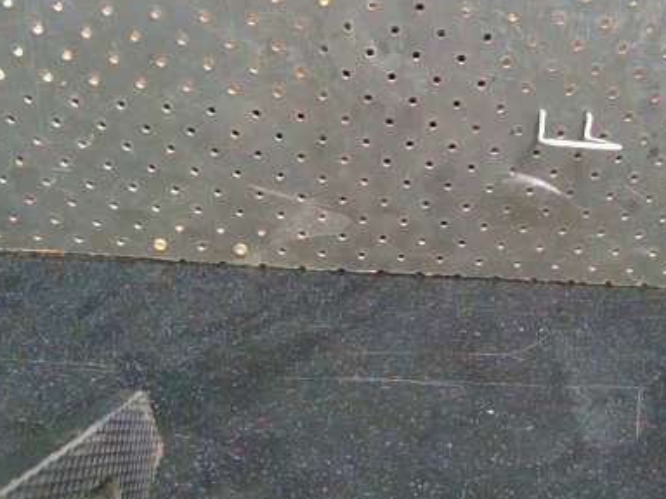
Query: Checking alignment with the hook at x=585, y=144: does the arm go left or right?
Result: Right
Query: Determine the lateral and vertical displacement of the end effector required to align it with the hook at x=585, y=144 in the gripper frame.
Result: Right: 8.8 cm and down: 4.0 cm
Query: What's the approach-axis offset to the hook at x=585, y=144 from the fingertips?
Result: 25.9 cm
